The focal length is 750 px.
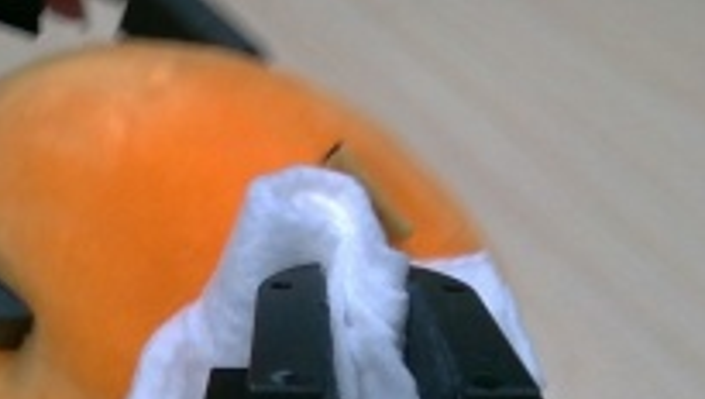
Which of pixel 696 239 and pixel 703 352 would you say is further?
pixel 696 239

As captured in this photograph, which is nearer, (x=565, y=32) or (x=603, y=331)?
(x=603, y=331)

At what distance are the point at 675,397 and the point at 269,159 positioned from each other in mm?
184

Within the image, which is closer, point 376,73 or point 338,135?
point 338,135

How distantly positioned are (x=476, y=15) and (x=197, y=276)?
1.028 feet

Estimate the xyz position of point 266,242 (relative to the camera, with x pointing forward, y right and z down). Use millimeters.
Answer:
(97, -11, 6)

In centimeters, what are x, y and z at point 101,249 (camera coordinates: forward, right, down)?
(12.5, -4.3, 0.8)

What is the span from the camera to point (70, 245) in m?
0.127

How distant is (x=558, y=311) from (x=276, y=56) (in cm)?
17.1

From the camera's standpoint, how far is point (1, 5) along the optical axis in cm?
18.8

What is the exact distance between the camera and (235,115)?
0.114 m

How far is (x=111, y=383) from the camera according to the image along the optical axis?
0.103 m

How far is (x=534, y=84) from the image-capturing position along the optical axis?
1.161 feet

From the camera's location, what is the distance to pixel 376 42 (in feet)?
1.197

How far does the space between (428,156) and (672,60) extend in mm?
151

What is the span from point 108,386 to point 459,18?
0.319 meters

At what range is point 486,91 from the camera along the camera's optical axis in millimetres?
346

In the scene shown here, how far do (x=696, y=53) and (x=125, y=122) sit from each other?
1.125 feet

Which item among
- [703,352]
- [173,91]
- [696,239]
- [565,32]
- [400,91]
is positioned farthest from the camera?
[565,32]

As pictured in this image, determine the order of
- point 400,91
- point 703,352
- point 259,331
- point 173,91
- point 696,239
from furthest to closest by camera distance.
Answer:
point 400,91, point 696,239, point 703,352, point 173,91, point 259,331

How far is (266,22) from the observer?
1.206 feet

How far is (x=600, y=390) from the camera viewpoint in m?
0.238

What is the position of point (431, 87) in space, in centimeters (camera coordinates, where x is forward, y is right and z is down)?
(34.4, 3.4, -4.9)
